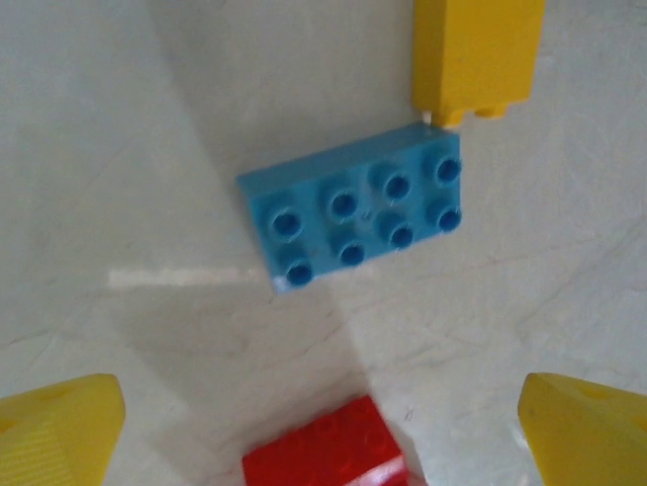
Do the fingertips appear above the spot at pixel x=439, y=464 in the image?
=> Yes.
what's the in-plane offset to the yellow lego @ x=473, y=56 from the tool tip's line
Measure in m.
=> 0.042 m to the right and 0.071 m up in the gripper frame.
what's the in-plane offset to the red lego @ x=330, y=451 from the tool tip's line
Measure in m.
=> 0.004 m to the right and 0.074 m down in the gripper frame.
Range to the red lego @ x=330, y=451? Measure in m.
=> Close to 0.161 m.
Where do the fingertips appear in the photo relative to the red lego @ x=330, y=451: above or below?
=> In the photo, the fingertips are above the red lego @ x=330, y=451.
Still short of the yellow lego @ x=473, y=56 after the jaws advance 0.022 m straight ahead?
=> yes
